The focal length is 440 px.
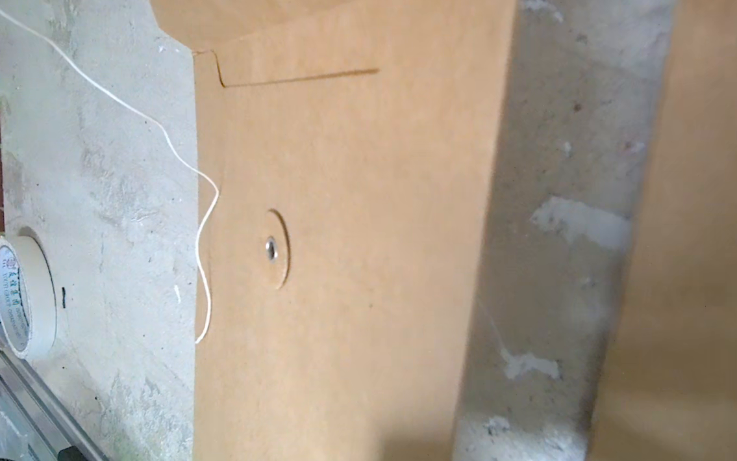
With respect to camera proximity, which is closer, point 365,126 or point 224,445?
point 365,126

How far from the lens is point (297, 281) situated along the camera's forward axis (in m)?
0.151

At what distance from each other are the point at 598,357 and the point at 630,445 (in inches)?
0.81

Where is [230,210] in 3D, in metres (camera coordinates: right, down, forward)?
(-0.059, -0.007, 0.192)

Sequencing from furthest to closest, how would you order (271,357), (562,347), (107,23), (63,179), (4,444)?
(4,444), (63,179), (107,23), (271,357), (562,347)

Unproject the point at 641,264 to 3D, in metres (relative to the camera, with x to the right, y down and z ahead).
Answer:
(0.064, 0.008, 0.099)

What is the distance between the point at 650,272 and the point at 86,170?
1.051 ft

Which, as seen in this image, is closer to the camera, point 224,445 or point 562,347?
point 562,347

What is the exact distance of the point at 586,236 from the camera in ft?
0.355

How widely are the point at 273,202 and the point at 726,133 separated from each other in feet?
0.432

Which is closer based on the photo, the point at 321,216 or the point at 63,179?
the point at 321,216

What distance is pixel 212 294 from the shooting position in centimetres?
21.0

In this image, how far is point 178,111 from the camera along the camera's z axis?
0.728 feet

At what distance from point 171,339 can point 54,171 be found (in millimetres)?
174

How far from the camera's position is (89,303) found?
1.011 ft

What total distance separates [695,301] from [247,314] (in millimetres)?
155

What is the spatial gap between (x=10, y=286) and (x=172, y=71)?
0.996 ft

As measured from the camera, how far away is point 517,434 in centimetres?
12.1

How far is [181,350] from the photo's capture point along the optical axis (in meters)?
0.236

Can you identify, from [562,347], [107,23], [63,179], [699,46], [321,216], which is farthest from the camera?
[63,179]

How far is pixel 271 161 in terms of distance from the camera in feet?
0.527

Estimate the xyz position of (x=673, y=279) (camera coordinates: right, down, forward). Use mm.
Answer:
(69, 10, 95)

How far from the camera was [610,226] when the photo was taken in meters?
0.105
